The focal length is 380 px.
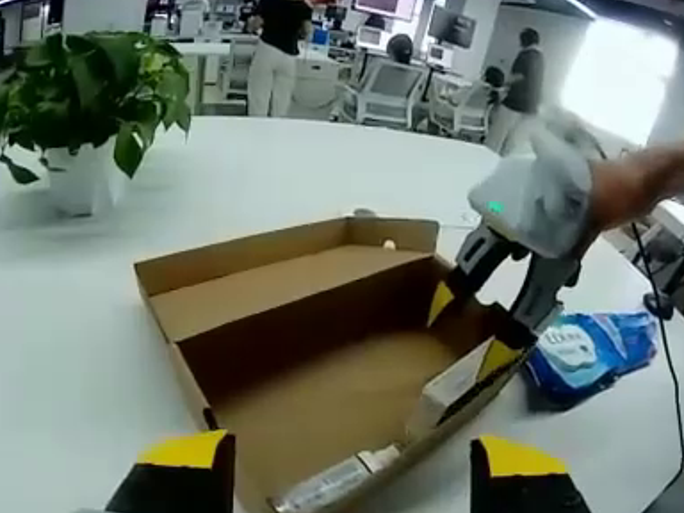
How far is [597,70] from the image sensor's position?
3629 mm

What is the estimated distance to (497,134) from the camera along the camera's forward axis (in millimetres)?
3124

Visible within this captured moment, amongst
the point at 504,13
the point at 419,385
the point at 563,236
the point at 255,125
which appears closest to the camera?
the point at 563,236

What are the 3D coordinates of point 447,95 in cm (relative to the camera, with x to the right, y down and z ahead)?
(95.8, -148.0, 311.2)

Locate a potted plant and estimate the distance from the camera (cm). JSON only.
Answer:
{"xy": [84, 118], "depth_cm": 38.3}

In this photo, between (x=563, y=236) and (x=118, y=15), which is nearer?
(x=563, y=236)

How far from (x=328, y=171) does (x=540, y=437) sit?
0.632m

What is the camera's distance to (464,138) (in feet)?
10.252

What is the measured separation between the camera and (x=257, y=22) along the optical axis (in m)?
2.321

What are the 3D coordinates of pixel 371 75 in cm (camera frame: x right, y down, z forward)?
(20.3, -130.3, 247.5)

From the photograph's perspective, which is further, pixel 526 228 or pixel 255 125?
pixel 255 125

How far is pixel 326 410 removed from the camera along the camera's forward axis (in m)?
0.321

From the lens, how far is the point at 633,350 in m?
0.415

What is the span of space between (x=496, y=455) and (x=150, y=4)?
6.653 meters

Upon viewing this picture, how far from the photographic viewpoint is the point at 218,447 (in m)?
0.088

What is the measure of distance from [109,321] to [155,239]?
164mm

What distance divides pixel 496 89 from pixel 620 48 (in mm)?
2586

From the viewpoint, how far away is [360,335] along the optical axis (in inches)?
15.93
